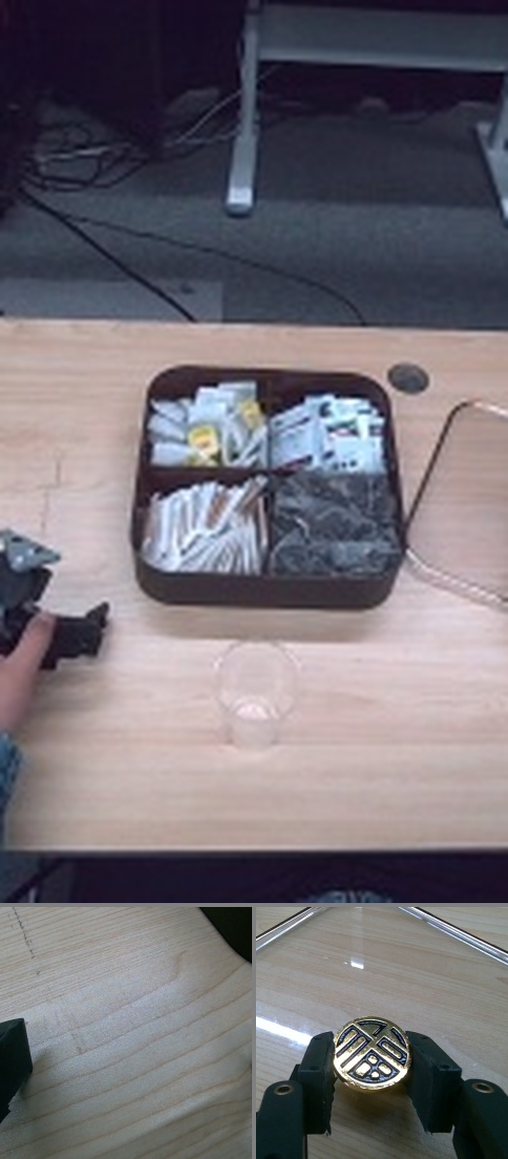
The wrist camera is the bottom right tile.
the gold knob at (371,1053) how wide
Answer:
2.8 centimeters
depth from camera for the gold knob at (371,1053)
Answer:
8.6 centimeters
